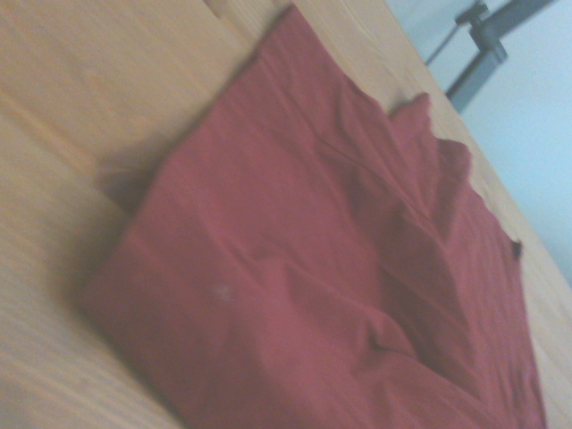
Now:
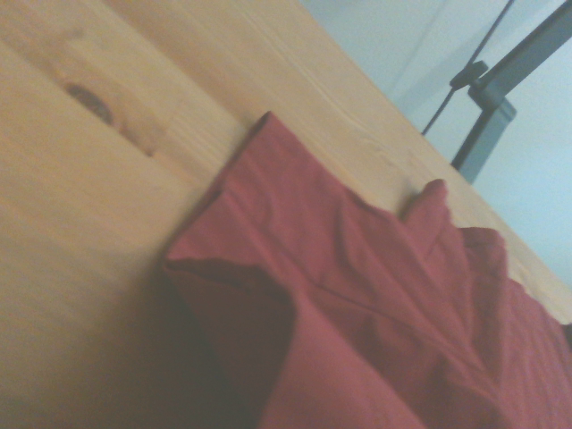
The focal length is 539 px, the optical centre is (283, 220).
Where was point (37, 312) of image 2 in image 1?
[187, 100]
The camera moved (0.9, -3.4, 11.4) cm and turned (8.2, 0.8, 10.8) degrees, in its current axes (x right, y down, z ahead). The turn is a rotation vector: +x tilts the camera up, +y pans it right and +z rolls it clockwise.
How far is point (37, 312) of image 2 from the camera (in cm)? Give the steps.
Same point in image 1: (187, 100)
Lens distortion: small
Corrected for the turn = (187, 100) rotated by (-8.2, -0.8, -10.8) degrees = (168, 199)
Parallax in x = 168 − 37 = 131 px
Pixels from centre = 168 − 283 = -115 px
Depth = (focal length × move right − pixels from centre × move ahead) / parallax = (539 × 0.9 − (-115) × 11.4) / 131 = (485.1 − (-1311)) / 131 = 1796.1 / 131 = 13.7 cm
